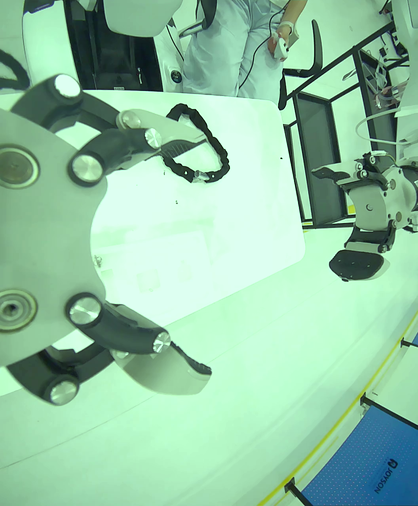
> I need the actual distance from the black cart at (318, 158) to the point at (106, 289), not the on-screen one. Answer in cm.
121.7 centimeters
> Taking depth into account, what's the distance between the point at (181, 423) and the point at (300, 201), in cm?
174.7 centimeters
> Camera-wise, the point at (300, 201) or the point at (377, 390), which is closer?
the point at (300, 201)
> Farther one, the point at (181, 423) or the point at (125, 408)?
the point at (181, 423)
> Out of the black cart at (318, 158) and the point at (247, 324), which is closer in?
the black cart at (318, 158)
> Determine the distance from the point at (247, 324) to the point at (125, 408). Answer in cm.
91.6 centimeters
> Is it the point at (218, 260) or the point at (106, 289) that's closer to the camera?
the point at (106, 289)
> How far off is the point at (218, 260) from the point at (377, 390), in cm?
337.6 centimeters
